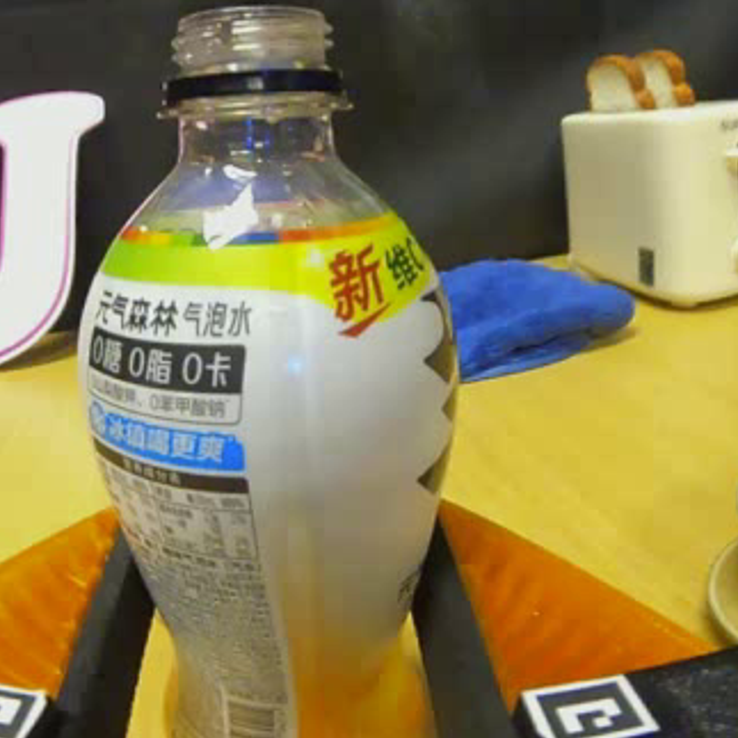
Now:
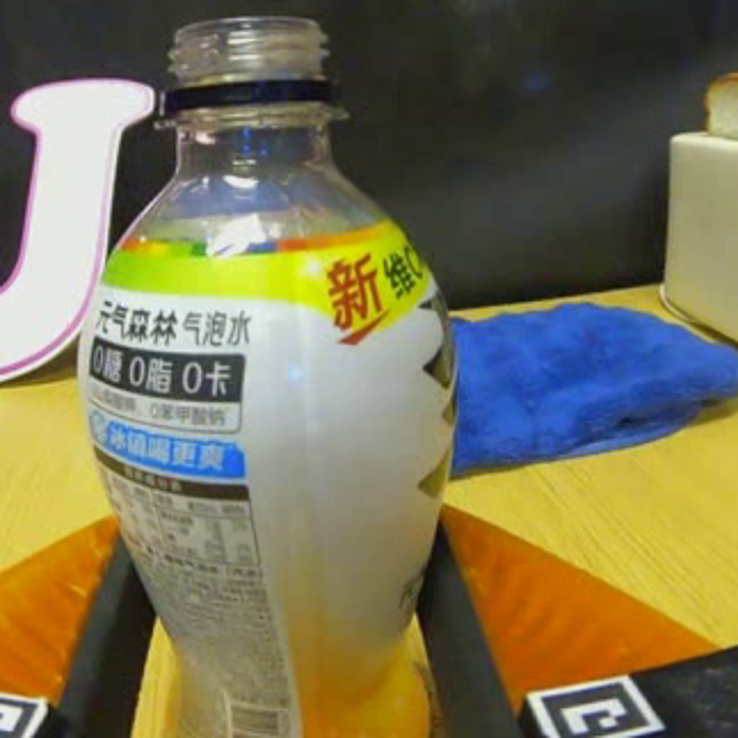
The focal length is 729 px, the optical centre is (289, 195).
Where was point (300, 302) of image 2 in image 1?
moved
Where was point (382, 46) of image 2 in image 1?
hidden
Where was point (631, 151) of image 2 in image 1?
[537, 133]
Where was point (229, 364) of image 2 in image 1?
moved
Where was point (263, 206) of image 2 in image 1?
moved
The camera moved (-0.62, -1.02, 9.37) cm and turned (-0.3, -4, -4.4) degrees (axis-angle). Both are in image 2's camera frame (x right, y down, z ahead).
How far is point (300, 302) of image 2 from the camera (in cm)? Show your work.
In image 1: it moved, so can't triangulate
Depth by eye ~ 8.6 cm
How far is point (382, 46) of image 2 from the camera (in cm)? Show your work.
In image 1: hidden, so can't triangulate
Depth by eye ~ 60.8 cm
